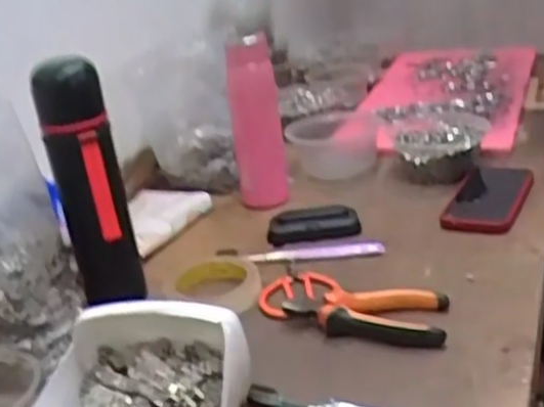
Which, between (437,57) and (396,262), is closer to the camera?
(396,262)

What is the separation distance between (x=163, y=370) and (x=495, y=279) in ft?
1.15

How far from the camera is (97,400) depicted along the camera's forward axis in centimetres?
59.6

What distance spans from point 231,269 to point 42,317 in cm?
21.3

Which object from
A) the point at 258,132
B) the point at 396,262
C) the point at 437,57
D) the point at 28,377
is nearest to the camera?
the point at 28,377

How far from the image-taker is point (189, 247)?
0.89m

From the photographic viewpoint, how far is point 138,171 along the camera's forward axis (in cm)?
106.2

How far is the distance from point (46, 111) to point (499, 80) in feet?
3.32

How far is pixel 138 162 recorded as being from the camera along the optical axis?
106.0 centimetres

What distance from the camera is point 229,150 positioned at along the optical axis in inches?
40.32

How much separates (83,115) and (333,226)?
32.0cm

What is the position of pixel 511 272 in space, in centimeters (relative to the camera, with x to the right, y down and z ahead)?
(24.4, 7.0, 76.9)

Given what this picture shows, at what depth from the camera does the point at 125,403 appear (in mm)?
583

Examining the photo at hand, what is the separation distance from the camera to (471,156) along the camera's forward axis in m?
1.03

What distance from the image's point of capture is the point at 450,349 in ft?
2.15

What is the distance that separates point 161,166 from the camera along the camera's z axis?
41.69 inches

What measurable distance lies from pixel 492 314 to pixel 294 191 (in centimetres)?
41.2

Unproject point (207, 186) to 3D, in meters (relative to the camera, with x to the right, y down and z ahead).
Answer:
(-0.089, -0.023, 1.060)

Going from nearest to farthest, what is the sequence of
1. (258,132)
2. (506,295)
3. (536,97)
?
1. (506,295)
2. (258,132)
3. (536,97)

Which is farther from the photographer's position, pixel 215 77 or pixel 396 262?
pixel 215 77

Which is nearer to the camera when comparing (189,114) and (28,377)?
(28,377)

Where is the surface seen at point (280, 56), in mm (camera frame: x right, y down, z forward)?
(17, -299, 1547)

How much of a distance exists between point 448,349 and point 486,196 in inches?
15.52
